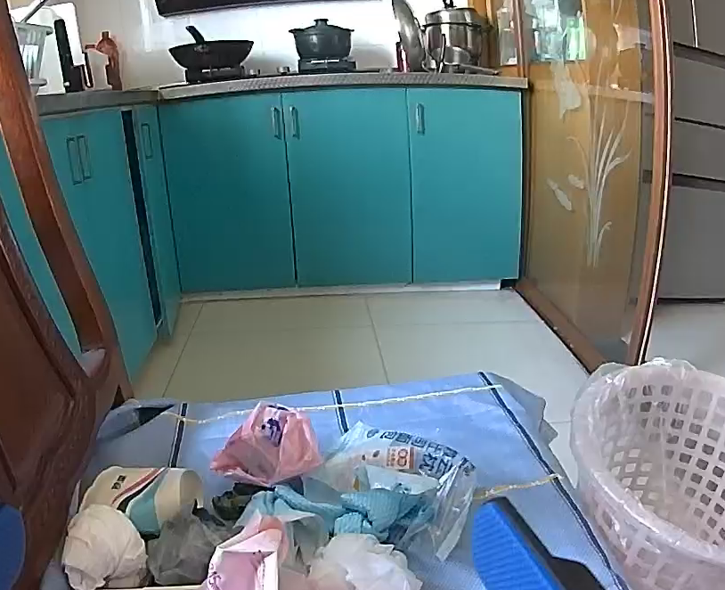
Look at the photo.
Which has the larger depth value, the surface at column 266, row 421 or the surface at column 167, row 167? Use a full sentence. Between the surface at column 266, row 421 and the surface at column 167, row 167, the object deeper in the scene is the surface at column 167, row 167.
How far off is the surface at column 276, row 429 from whoever took this picture? In feet, please. Use a full sentence. Relative to the camera, the surface at column 276, row 429 sits at a depth of 1.3 feet.
Depth estimate for the surface at column 685, row 352, please. In feet, please. Use a full sentence. In camera coordinates, the surface at column 685, row 352 has a depth of 5.2 feet.
Looking at this photo, is the surface at column 186, row 370 farther from the camera than the surface at column 647, row 422? yep
What's the spatial distance between the surface at column 685, row 352 and the surface at column 276, row 429? In feet, please. Use a full sentence. The surface at column 276, row 429 lies at a distance from the surface at column 685, row 352 of about 5.5 feet.
